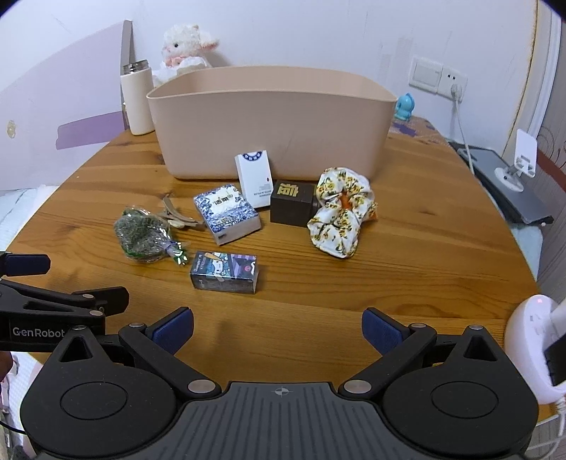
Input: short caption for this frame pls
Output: Gripper over a wooden table with small items
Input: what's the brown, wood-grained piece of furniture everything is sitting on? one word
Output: Table
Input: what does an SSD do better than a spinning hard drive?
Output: An SSD reads and writes data much faster because it has no moving parts.
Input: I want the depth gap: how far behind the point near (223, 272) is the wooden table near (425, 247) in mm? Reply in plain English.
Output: by 57 millimeters
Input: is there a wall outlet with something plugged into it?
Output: Yes, a white cable is plugged into the outlet on the back wall.
